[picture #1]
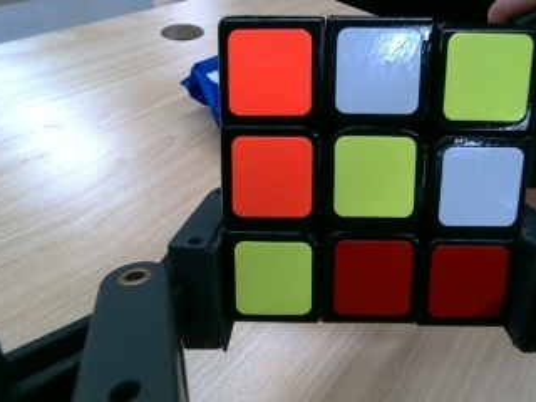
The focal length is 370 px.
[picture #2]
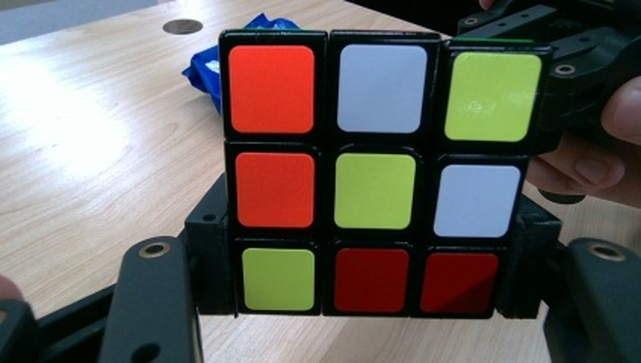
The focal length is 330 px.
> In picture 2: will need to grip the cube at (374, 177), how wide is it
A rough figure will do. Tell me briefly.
The breadth of the cube at (374, 177) is about 16 millimetres.
